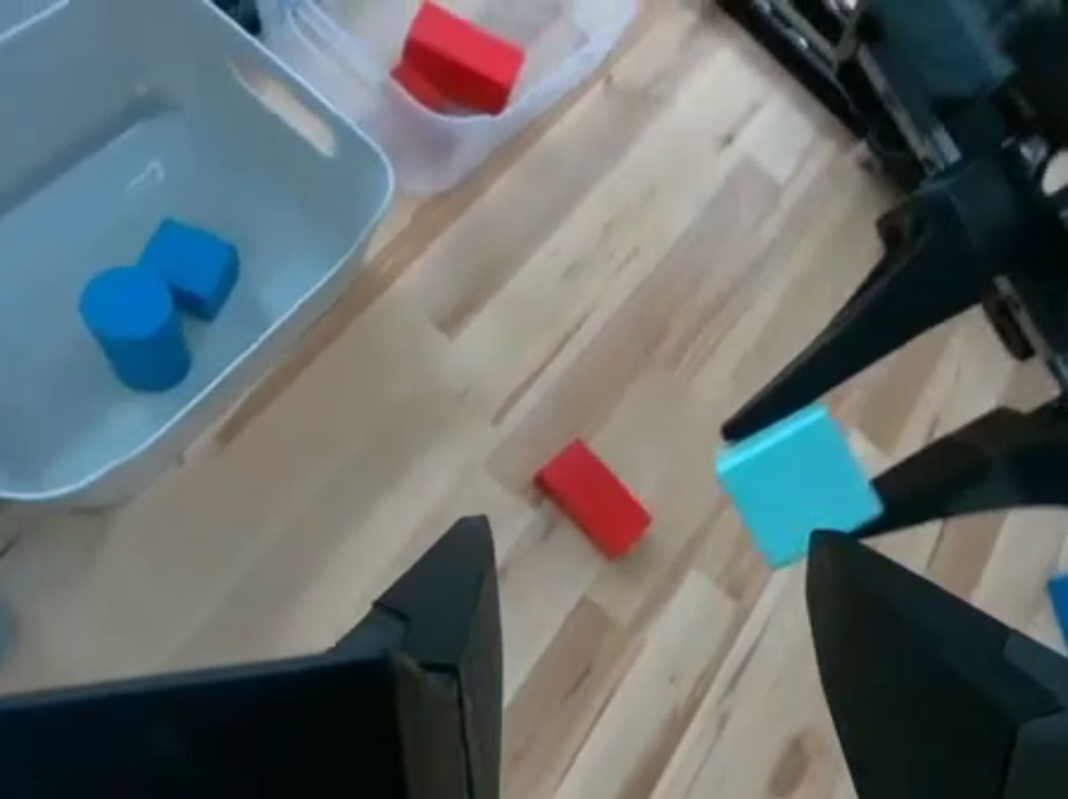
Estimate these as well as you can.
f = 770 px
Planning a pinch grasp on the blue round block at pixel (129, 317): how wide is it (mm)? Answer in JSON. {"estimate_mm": 28}
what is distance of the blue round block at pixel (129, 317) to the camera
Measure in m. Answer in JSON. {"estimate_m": 0.292}
